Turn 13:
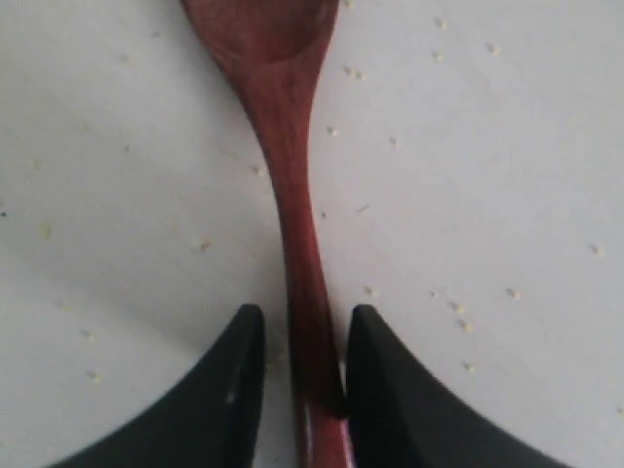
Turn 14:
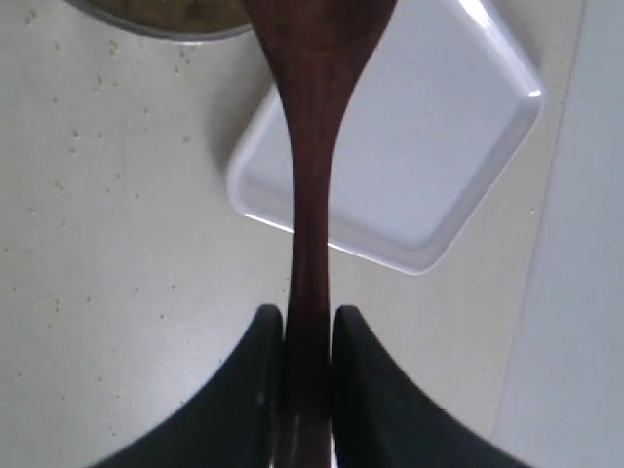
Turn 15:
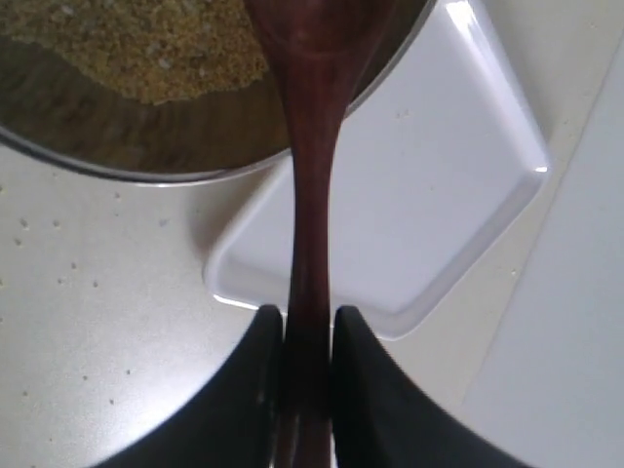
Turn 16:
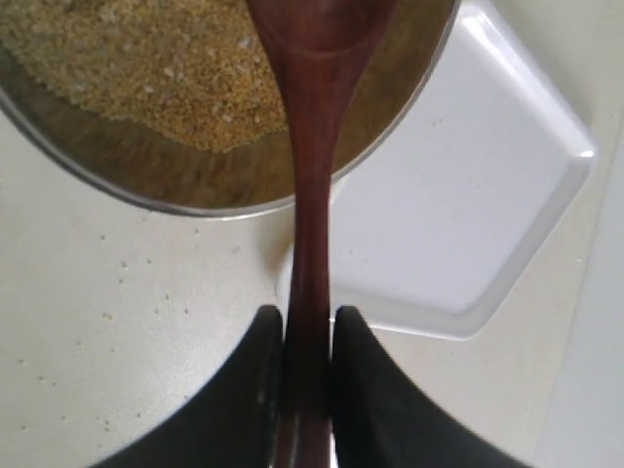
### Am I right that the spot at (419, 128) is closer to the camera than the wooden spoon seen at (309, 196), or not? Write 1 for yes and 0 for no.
0

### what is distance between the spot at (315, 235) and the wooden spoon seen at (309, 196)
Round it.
~0.01 m.

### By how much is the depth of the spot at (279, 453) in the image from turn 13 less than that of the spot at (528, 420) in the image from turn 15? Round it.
0.50 m.

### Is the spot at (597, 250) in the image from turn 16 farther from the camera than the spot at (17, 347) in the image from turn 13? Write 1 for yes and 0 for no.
1

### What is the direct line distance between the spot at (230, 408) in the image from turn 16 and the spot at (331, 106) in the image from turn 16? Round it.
~0.07 m.

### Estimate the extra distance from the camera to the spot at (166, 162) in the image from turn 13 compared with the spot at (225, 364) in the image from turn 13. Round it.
~0.04 m.

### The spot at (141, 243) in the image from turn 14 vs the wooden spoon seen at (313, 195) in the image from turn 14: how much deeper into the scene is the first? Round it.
~0.17 m.

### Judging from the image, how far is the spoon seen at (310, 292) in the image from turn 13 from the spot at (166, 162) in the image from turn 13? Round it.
~0.05 m.

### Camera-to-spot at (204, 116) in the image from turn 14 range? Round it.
~0.26 m.

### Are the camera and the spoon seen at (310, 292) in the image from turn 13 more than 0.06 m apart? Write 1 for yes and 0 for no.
1

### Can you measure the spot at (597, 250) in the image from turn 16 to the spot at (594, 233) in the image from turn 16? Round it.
~0.03 m.

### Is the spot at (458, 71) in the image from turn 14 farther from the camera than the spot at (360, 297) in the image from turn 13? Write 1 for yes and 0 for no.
1

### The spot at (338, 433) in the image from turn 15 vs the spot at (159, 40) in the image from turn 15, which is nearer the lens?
The spot at (338, 433) in the image from turn 15.

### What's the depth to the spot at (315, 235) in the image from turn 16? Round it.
~0.10 m.

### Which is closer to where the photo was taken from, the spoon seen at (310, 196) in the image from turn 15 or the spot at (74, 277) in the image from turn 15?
The spoon seen at (310, 196) in the image from turn 15.

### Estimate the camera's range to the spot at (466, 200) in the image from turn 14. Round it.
~0.44 m.

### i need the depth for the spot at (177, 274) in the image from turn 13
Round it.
~0.12 m.

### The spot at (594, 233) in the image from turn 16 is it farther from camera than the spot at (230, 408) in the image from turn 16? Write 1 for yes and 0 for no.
1

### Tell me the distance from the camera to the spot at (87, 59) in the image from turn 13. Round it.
~0.12 m.

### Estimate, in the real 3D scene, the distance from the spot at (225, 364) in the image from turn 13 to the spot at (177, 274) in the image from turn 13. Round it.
~0.04 m.

